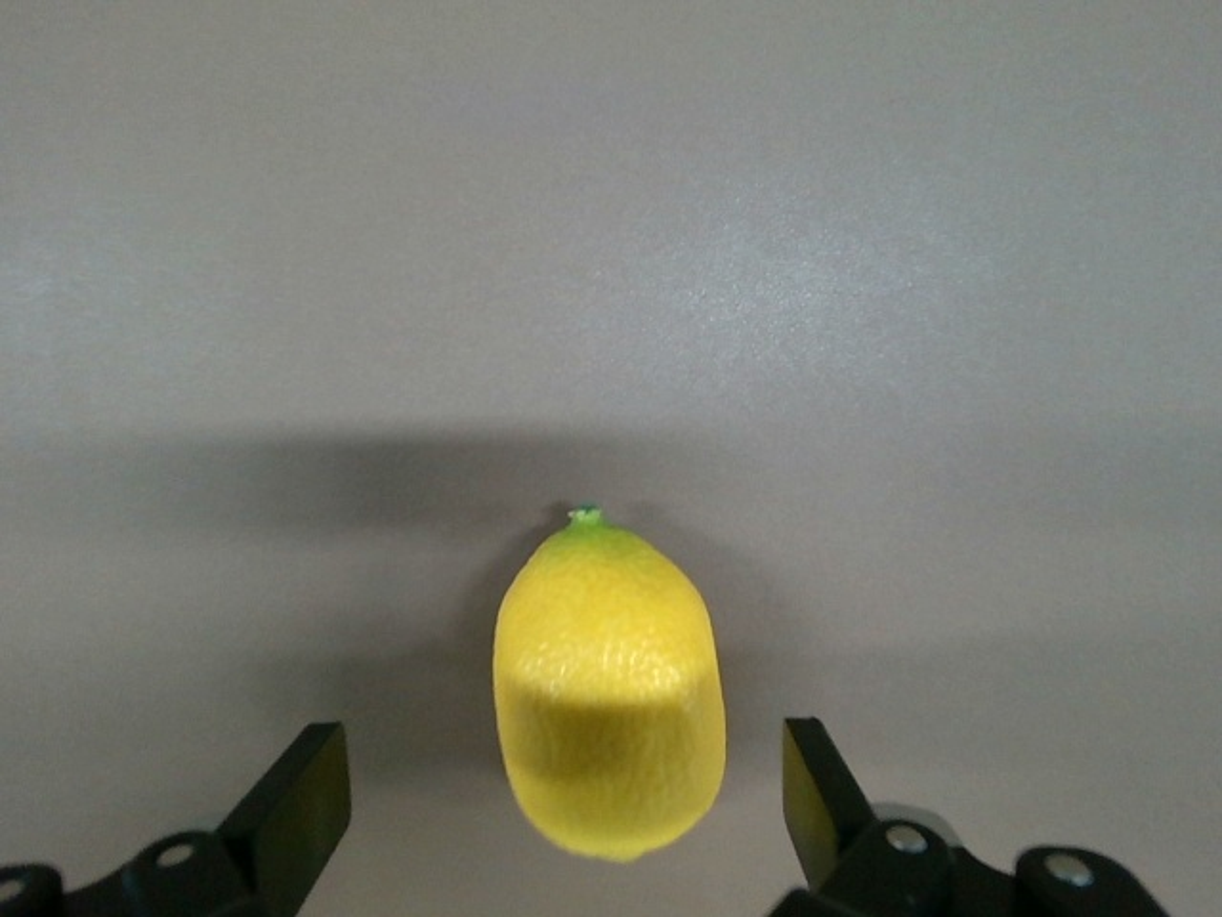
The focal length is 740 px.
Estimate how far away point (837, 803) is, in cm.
11.7
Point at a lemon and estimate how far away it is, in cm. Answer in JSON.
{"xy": [604, 654], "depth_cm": 16.8}
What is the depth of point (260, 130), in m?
0.21
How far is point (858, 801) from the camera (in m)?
0.12
